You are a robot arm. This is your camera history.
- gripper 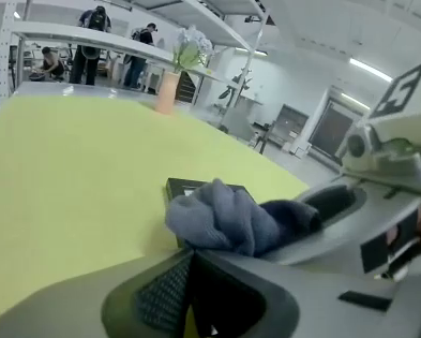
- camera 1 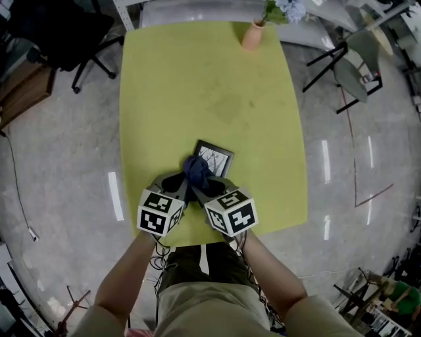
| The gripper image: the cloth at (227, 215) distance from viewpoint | 0.094 meters. |
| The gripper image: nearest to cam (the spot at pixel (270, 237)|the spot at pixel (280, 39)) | The spot at pixel (270, 237). |
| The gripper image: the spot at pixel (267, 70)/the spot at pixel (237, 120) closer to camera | The spot at pixel (237, 120). |
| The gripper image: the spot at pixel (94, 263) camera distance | 0.085 meters. |
